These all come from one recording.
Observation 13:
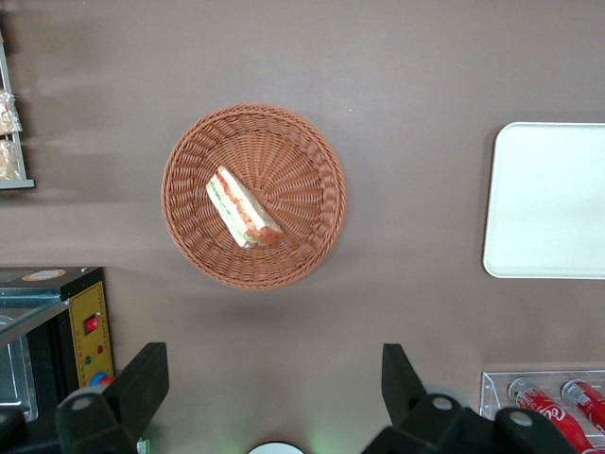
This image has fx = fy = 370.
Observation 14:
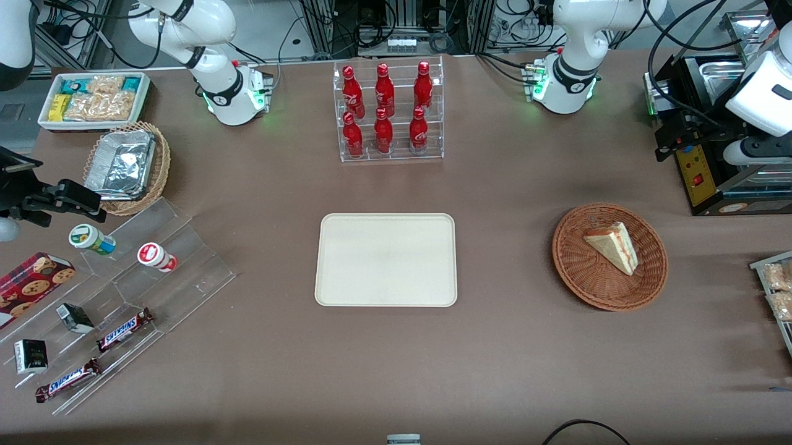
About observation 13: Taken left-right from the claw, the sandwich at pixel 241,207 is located 79 millimeters to the left.
